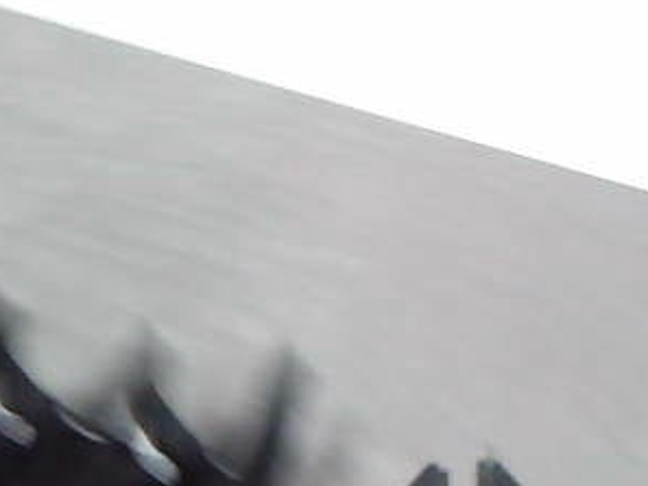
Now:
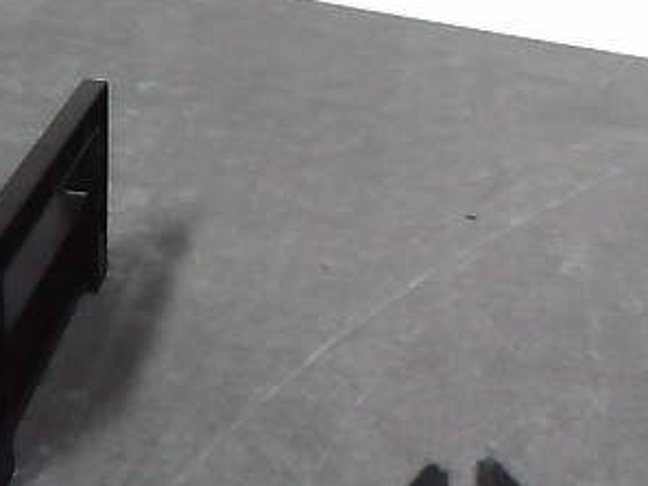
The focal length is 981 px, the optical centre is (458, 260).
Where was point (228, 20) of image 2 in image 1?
[423, 173]
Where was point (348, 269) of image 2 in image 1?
out of view
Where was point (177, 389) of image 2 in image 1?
out of view
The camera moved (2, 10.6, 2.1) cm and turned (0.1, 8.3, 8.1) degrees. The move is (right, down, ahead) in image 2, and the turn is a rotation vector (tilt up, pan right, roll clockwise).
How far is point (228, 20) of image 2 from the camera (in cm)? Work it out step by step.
Same point in image 1: (423, 173)
Lens distortion: small
With the camera's turn undone = (423, 173) rotated by (-0.1, -8.3, -8.1) degrees = (267, 189)
Disparity in y = 189 − 20 = 169 px
Pixels from centre = 189 − 260 = -71 px
Depth = (focal length × move down − pixels from centre × move ahead) ÷ disparity = (981 × 10.6 − (-71) × 2.1) ÷ 169 = (10398.6 − (-149.1)) ÷ 169 = 10547.7 ÷ 169 = 62.4 cm
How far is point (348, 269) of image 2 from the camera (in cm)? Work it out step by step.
Same point in image 1: out of view, so can't triangulate
Depth by eye ≈ 40.3 cm
